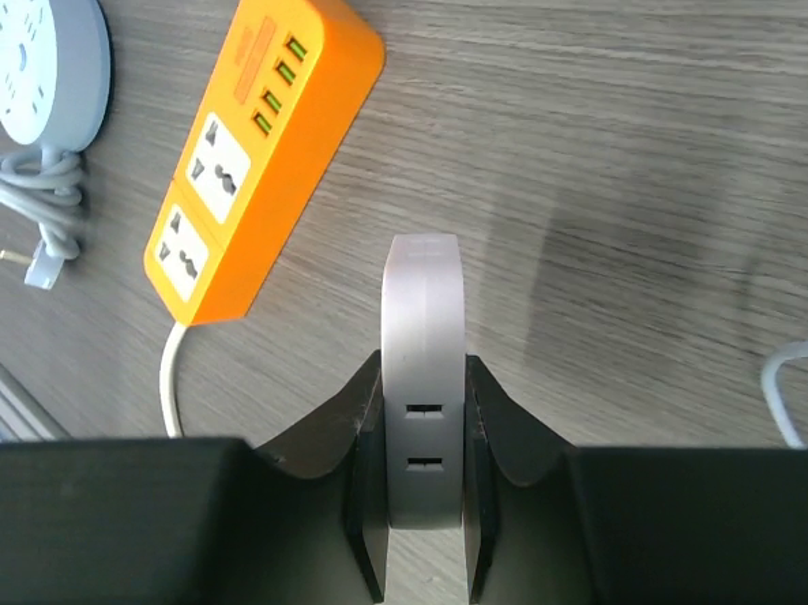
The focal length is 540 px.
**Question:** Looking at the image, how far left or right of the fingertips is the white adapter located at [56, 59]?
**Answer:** 20.5 cm left

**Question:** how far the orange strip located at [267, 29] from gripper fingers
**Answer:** Around 13.7 cm

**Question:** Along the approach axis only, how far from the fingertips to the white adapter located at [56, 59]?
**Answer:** Around 20.3 cm

